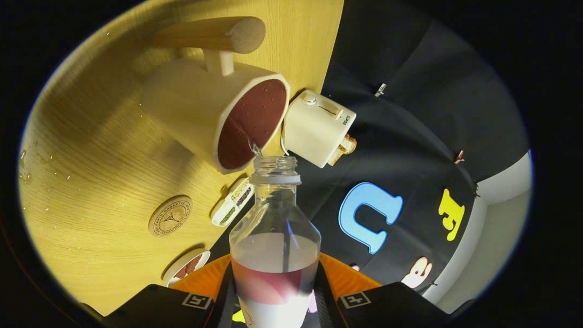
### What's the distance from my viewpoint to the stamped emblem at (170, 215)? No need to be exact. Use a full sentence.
Measured from the camera, the stamped emblem at (170, 215) is 20 cm away.

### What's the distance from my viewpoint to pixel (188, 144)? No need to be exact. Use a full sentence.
Measured from the camera, pixel (188, 144) is 10 cm away.

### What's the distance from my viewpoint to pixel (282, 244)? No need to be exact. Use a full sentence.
Measured from the camera, pixel (282, 244) is 9 cm away.

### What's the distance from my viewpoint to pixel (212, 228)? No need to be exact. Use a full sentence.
Measured from the camera, pixel (212, 228) is 37 cm away.

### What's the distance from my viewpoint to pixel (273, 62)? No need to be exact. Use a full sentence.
Measured from the camera, pixel (273, 62) is 27 cm away.

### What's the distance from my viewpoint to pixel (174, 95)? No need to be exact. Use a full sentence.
Measured from the camera, pixel (174, 95) is 9 cm away.

